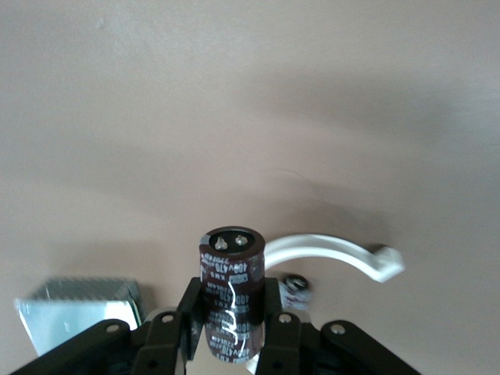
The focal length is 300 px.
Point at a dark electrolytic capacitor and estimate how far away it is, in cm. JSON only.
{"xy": [232, 293], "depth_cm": 13.2}
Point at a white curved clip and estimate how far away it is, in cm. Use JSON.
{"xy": [336, 252], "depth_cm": 26.1}
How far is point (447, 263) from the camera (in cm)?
27.9
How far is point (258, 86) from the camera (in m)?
0.243
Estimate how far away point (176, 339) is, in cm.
10.4
